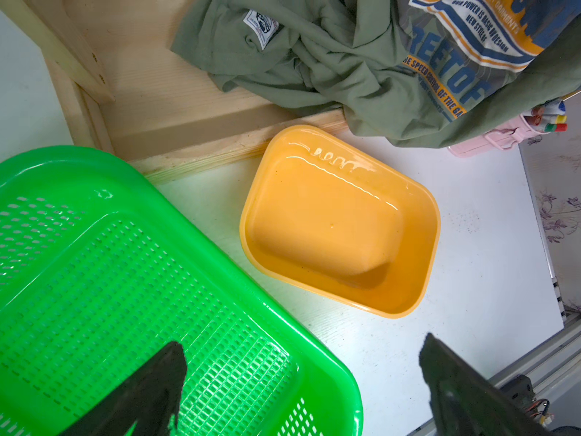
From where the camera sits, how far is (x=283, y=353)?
316mm

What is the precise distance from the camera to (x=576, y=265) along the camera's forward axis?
0.474 m

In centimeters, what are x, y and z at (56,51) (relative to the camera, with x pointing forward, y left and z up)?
(20.2, 18.3, 12.3)

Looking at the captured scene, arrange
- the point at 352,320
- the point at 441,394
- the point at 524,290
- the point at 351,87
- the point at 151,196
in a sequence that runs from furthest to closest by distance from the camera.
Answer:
1. the point at 524,290
2. the point at 352,320
3. the point at 351,87
4. the point at 151,196
5. the point at 441,394

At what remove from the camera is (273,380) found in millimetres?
313

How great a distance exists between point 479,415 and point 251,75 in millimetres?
351

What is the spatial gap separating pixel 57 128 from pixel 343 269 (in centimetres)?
36.7

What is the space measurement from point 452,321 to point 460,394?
1.314 ft

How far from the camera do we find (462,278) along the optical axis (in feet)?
1.302

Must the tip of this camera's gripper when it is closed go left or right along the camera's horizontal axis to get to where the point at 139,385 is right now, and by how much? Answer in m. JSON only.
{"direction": "left", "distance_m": 0.050}

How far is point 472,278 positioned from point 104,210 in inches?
21.23

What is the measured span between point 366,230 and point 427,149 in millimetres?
175

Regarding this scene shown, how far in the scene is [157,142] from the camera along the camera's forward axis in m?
0.295

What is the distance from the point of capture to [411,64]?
0.287 metres

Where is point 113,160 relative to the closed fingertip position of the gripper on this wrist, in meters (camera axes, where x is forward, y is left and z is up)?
(0.105, 0.144, 0.092)

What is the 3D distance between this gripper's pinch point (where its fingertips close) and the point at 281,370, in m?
0.257

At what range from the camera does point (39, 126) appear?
0.274 metres

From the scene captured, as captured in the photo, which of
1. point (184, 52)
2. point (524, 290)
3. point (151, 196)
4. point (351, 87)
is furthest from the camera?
point (524, 290)

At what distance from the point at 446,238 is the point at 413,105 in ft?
0.724

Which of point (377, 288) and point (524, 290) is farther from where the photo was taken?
point (524, 290)

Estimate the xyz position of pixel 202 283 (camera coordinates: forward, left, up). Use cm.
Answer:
(30.0, 10.4, -7.3)

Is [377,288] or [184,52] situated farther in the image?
[377,288]

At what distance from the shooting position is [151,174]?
10.00 inches

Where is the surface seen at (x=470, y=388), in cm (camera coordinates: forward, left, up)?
(6.7, -5.1, -4.5)

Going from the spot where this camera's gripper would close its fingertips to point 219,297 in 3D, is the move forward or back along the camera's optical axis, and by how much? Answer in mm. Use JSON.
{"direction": "forward", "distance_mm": 207}

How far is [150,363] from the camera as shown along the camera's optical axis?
0.273 feet

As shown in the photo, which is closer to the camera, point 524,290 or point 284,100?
point 284,100
